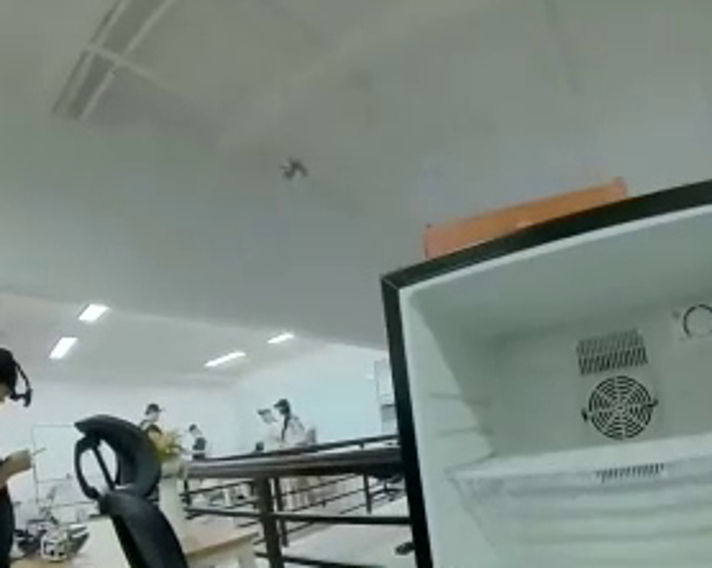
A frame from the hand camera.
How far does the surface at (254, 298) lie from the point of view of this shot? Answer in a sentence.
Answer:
The surface at (254, 298) lies at roughly 3.32m from the camera.
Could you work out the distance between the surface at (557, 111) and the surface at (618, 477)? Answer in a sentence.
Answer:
As the crow flies, the surface at (557, 111) to the surface at (618, 477) is 3.05m.
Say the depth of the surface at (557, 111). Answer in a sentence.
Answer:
The distance between the camera and the surface at (557, 111) comes out to 2.68m.
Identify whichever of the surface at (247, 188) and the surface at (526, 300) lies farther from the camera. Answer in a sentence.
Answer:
Checking the surface at (247, 188) against the surface at (526, 300), the farther from the camera turns out to be the surface at (247, 188).
